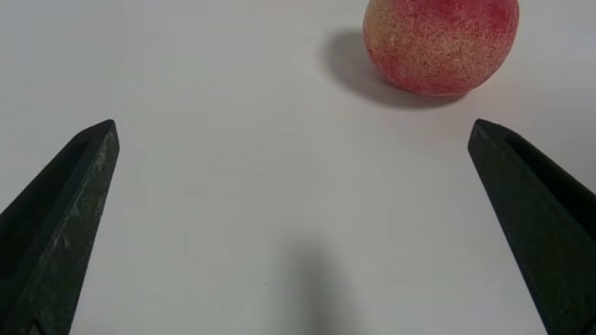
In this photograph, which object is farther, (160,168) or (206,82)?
(206,82)

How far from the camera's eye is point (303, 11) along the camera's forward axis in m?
0.330

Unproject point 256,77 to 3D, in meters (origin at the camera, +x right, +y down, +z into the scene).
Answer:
(-0.025, -0.054, 0.283)

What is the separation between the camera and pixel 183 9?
1.098ft

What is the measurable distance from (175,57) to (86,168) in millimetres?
216

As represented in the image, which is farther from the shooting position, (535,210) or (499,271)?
(499,271)

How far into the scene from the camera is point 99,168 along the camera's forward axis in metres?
0.103

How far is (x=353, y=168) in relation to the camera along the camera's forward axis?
23.8cm

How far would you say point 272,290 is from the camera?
7.74 inches

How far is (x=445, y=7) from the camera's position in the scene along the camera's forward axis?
22.3cm

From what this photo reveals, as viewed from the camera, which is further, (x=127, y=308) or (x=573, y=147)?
(x=573, y=147)

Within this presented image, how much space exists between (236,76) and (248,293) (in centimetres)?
13.8

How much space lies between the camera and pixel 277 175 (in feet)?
0.769

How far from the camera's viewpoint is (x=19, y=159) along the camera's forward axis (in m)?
0.242

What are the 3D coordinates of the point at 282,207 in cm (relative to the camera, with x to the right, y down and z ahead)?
(-0.8, 1.8, 22.3)

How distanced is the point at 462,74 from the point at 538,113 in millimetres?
53

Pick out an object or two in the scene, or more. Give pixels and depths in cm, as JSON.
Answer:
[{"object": "fuzzy red-and-yellow peach", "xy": [440, 16], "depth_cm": 22.4}]

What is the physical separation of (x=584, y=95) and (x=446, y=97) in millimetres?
72
